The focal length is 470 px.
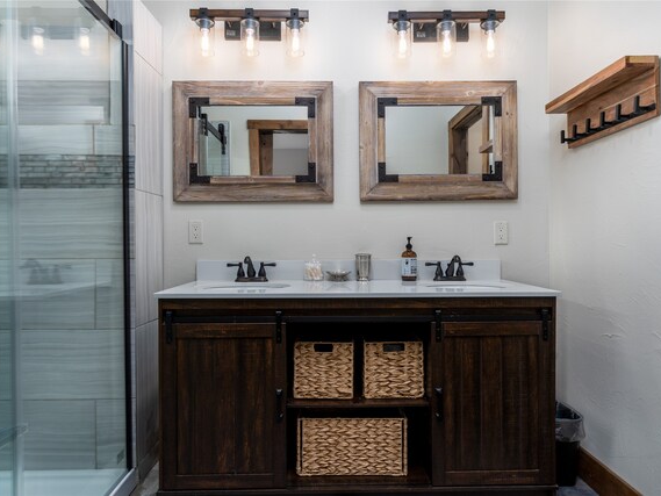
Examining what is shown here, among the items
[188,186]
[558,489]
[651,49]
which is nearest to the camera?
[651,49]

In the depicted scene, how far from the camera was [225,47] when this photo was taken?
237 centimetres

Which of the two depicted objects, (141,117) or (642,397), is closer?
(642,397)

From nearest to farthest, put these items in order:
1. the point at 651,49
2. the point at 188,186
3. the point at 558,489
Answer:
the point at 651,49, the point at 558,489, the point at 188,186

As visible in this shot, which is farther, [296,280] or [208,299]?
[296,280]

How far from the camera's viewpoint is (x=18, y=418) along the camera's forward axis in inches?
56.1

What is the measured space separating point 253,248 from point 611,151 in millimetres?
1645

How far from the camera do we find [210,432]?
5.76 feet

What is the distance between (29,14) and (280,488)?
1.82 m

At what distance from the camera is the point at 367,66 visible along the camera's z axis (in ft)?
7.76

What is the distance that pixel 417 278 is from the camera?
7.64 ft

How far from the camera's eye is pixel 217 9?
90.1 inches

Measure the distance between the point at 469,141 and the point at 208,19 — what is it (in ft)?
4.66

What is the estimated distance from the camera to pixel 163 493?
5.75 ft

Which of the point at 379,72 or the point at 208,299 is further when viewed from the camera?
the point at 379,72

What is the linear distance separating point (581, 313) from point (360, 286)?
998 millimetres

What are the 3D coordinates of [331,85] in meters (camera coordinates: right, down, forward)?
(0.01, -0.82, 2.34)

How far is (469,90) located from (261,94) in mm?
1047

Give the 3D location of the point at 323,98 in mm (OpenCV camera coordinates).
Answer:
(-35, -753, 2341)

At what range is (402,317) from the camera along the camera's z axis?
177cm

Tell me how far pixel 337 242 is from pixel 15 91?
56.8 inches

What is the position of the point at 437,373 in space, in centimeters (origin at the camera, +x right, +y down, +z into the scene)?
(40, 47, 176)

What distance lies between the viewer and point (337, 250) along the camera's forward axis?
7.80 feet
